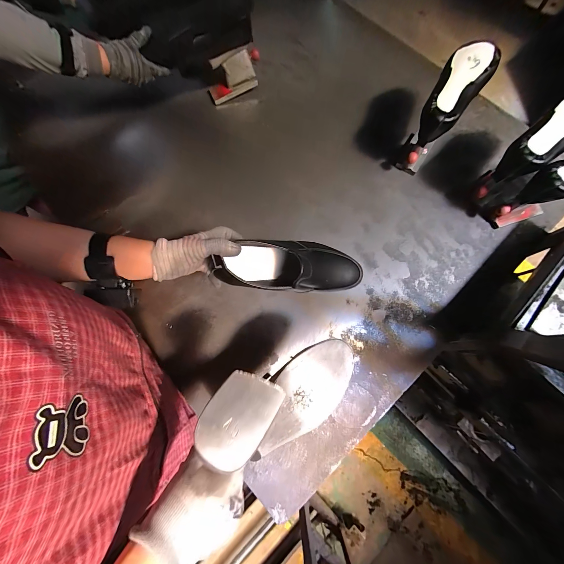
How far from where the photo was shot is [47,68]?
495 millimetres

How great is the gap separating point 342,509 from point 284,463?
893 mm

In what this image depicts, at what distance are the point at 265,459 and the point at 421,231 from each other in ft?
2.12

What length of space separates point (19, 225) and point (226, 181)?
62.1cm

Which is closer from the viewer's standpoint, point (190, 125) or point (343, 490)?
point (190, 125)

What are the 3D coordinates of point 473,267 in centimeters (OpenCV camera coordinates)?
(48.1, -3.7, 63.0)

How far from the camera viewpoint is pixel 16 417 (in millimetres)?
172

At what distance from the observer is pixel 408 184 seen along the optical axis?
69.4 cm

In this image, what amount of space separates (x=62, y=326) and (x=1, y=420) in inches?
3.37

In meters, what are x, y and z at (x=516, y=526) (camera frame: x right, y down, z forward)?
(0.868, 0.904, 0.931)

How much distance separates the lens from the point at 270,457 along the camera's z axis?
50.9 cm

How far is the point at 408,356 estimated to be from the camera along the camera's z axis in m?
0.56

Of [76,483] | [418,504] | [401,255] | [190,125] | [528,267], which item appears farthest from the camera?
[418,504]

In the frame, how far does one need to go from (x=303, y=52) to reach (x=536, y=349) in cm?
99.9

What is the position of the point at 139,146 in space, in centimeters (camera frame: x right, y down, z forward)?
(-47.3, -44.9, 83.5)

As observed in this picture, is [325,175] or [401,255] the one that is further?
[325,175]

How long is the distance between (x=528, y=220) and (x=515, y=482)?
953 mm

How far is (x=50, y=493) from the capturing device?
18.1 cm

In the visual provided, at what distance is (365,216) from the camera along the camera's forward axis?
25.85 inches

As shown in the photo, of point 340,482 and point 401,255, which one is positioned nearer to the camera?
point 401,255

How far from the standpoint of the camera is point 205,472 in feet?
0.88

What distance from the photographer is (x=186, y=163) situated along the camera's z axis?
33.98 inches

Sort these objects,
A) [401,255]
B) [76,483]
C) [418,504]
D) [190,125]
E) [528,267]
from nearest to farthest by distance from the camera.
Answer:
[76,483], [401,255], [528,267], [190,125], [418,504]
